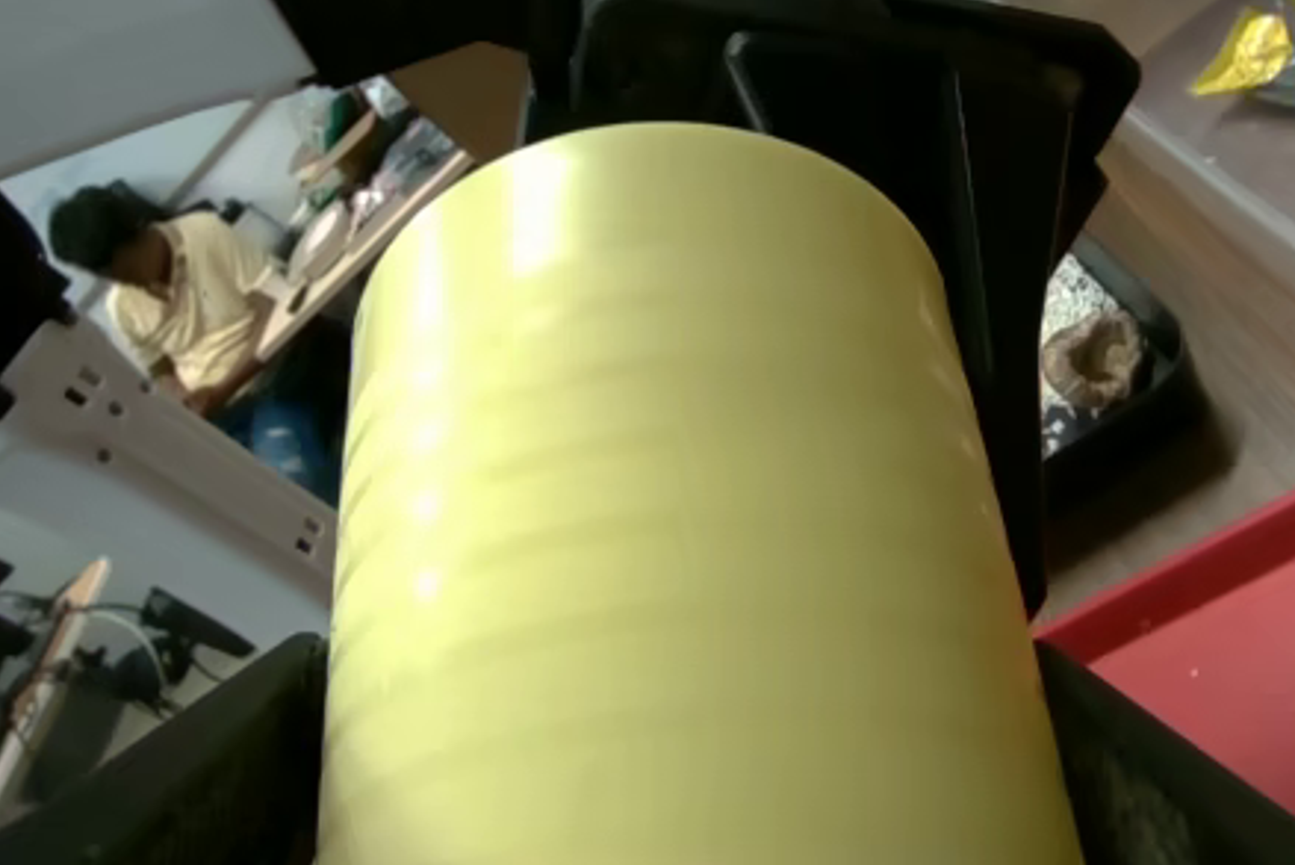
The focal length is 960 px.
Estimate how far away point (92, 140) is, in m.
0.25
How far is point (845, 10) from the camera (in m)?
0.14
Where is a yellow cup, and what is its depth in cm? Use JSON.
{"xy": [682, 650], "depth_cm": 6.7}
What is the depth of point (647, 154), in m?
0.09
